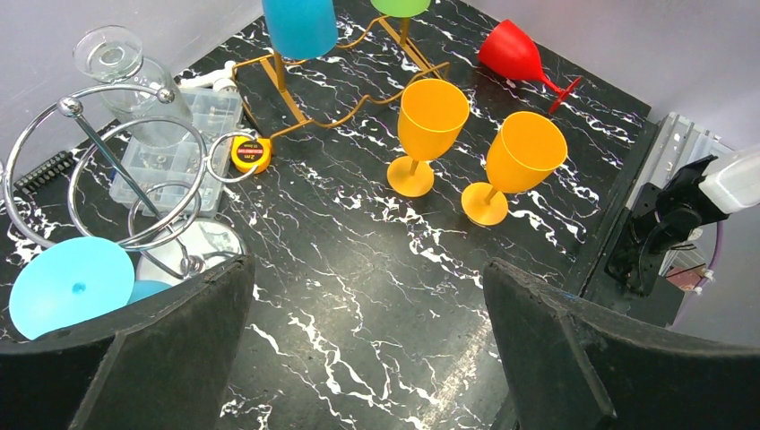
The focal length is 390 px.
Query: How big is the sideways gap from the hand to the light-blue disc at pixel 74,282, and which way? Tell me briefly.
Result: That's 20.4 cm left.
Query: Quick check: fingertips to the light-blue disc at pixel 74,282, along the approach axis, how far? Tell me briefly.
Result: 5.3 cm.
